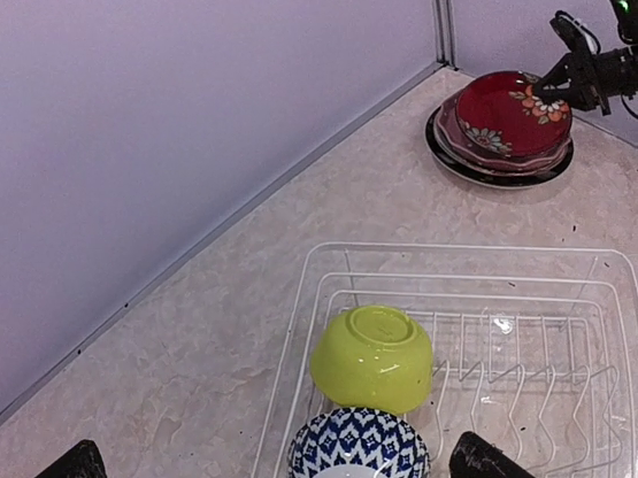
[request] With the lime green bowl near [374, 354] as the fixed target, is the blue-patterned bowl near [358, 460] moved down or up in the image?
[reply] up
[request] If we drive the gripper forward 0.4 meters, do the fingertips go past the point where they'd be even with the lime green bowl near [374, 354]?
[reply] Yes.
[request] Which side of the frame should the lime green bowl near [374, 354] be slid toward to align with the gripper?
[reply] left
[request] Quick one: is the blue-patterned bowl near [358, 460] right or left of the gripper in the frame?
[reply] right
